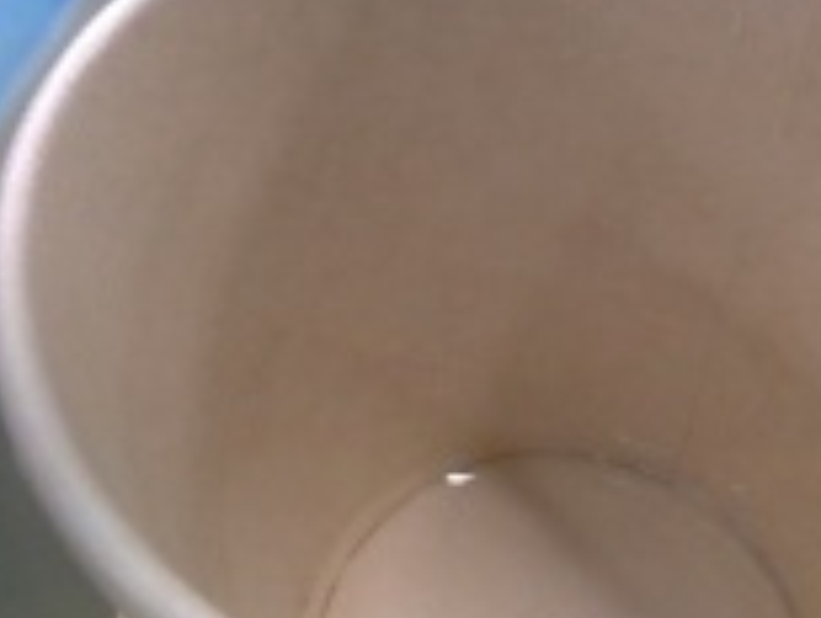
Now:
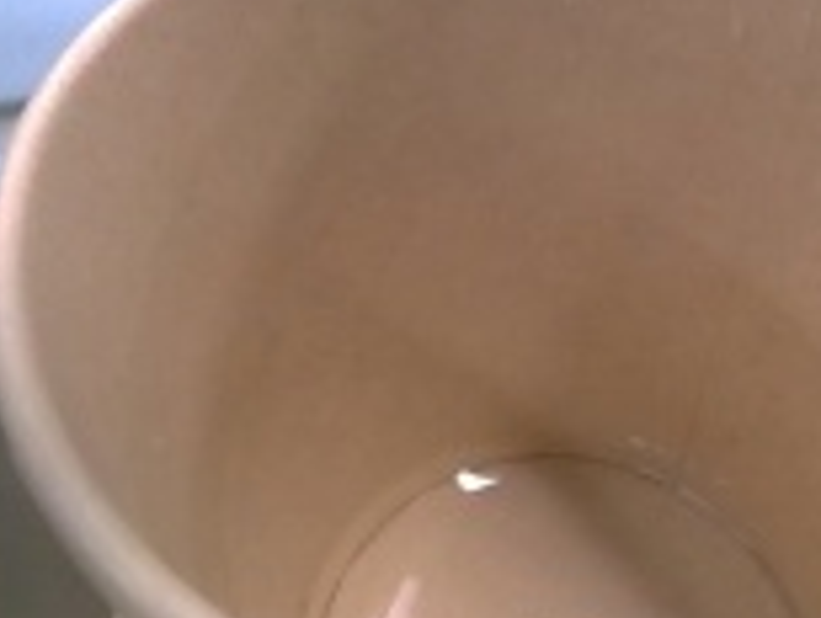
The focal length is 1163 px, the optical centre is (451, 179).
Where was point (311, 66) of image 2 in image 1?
moved
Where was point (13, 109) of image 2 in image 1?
out of view
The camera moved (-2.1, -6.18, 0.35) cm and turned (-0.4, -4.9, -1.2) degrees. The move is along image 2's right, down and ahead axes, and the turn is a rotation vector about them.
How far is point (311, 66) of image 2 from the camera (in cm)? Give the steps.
In image 1: it moved, so can't triangulate
Depth ≈ 9.4 cm
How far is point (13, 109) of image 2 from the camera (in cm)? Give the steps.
In image 1: out of view, so can't triangulate
Depth ≈ 15.8 cm
